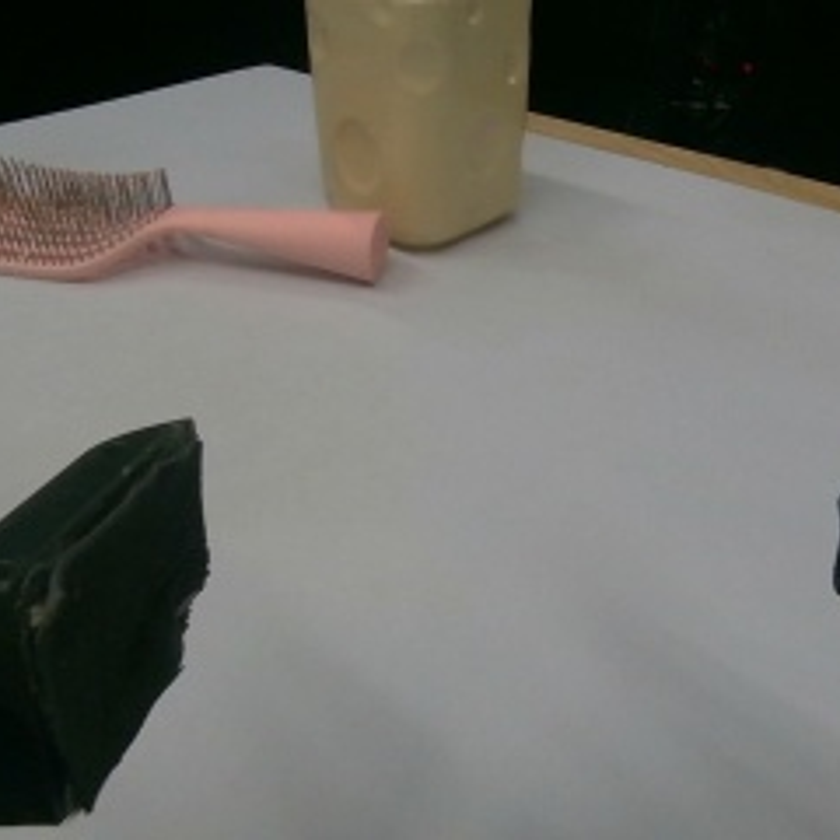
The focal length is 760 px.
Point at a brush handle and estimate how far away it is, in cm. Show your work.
Position in the image: (334, 239)
Endpoints: (186, 206), (388, 251)
Size in pixels = sqrt((388 - 186)^2 + (251 - 206)^2) = 207 px
Actual size: about 9.6 cm
Depth = focal length * actual size / size in pixels = 760 * 9.6 / 207 = 35.2 cm
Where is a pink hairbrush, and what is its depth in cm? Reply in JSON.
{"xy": [33, 218], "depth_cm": 36.7}
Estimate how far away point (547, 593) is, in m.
0.200
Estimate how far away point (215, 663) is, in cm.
18.4
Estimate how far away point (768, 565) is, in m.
0.206
